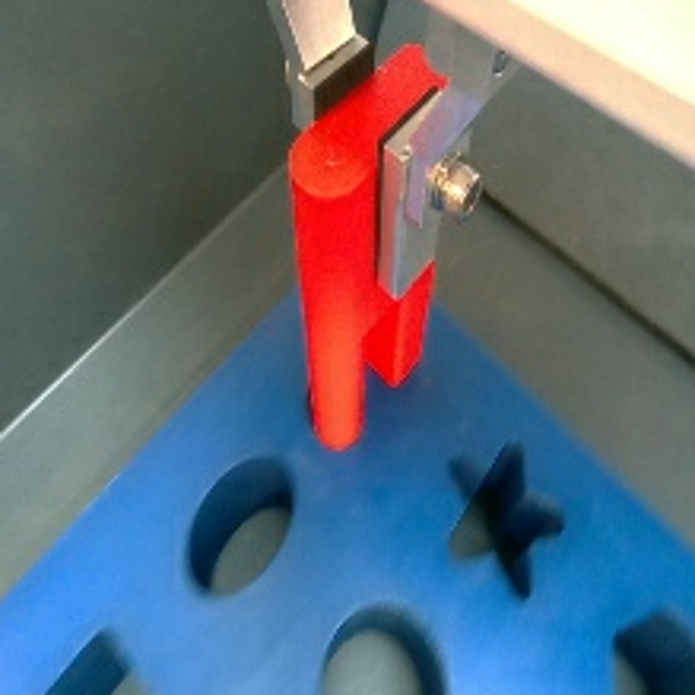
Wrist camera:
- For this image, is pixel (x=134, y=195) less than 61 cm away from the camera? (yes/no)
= Yes.
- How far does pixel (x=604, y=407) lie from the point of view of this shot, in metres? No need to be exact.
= 0.27
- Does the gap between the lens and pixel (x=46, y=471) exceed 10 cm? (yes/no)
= Yes.
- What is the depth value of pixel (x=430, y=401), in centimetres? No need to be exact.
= 21
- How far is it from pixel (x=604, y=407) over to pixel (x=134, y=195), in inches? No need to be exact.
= 10
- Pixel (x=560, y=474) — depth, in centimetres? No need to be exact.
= 20
